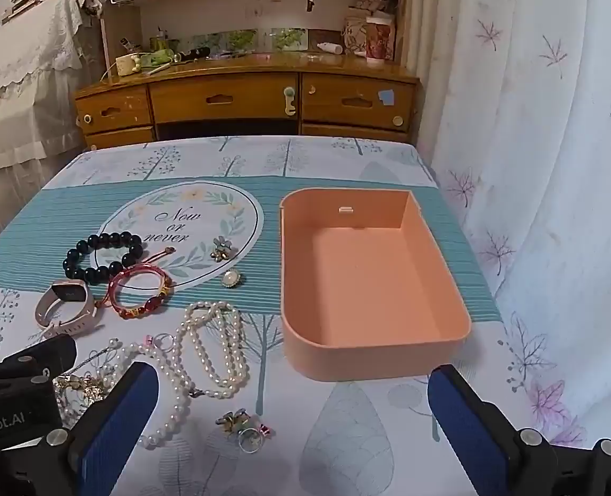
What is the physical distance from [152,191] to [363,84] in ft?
2.367

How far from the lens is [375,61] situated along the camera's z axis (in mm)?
1003

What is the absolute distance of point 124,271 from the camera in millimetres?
283

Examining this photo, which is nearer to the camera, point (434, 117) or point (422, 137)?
point (434, 117)

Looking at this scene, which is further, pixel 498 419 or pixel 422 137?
pixel 422 137

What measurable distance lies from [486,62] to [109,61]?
53.66 inches

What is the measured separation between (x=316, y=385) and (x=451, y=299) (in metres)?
0.118

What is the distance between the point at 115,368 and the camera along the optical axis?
0.206 meters

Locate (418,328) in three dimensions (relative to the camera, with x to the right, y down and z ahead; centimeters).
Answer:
(9.3, 6.4, 24.8)

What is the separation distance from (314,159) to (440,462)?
426mm

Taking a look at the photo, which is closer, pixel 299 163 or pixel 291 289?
pixel 291 289

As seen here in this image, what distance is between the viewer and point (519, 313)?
0.365 m

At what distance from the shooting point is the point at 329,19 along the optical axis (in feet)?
3.875

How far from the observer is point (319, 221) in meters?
0.340

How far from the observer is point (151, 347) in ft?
0.743

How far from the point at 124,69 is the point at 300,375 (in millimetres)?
1286

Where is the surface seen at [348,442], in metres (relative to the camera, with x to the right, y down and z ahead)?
(0.029, 0.122, 0.180)

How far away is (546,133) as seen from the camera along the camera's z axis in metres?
0.330

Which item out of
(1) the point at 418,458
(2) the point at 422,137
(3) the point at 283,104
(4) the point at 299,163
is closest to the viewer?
(1) the point at 418,458

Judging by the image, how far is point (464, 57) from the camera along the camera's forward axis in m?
0.519

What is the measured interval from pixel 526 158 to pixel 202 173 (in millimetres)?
483

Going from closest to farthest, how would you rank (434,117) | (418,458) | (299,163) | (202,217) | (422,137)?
(418,458) → (202,217) → (299,163) → (434,117) → (422,137)

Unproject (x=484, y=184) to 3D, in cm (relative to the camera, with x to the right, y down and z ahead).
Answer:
(30.8, -11.6, 49.6)
